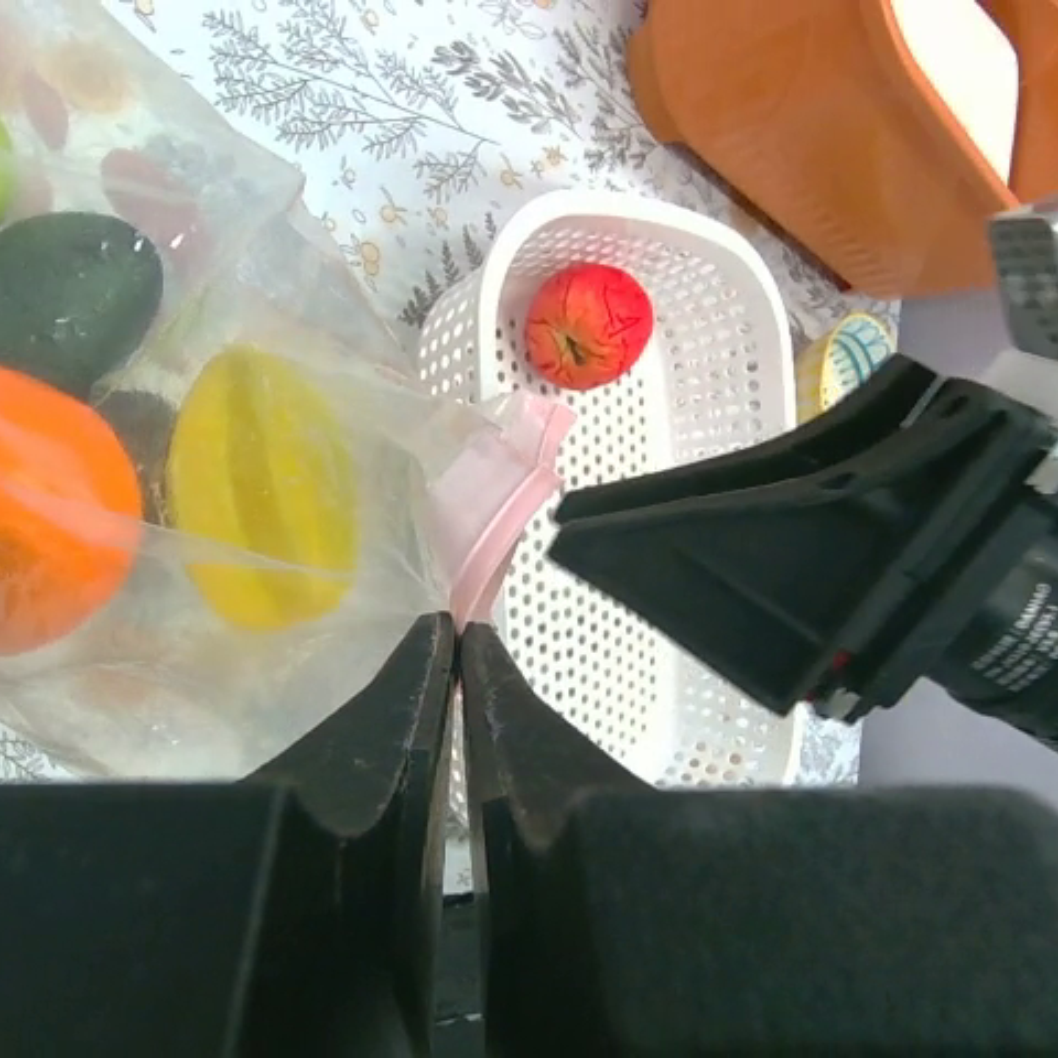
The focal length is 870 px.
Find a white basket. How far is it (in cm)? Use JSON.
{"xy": [708, 391], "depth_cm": 53.9}
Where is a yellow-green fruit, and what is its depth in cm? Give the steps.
Pixel: (263, 483)
Endpoints: (169, 492), (356, 481)
Apparent span = √((356 − 169)² + (492 − 481)²) = 187 px
Physical span ≈ 6.0 cm
Distance = focal length × physical span ÷ apparent span = 870 × 6.0 ÷ 187 = 27.9 cm
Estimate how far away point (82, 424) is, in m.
0.260
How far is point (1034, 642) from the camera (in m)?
0.231
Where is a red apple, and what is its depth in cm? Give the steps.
Pixel: (591, 314)
Endpoints: (558, 385), (616, 269)
Apparent span = √((616 − 558)² + (385 − 269)²) = 130 px
Physical span ≈ 6.7 cm
Distance = focal length × physical span ÷ apparent span = 870 × 6.7 ÷ 130 = 44.8 cm
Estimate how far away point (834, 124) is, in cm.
49.1
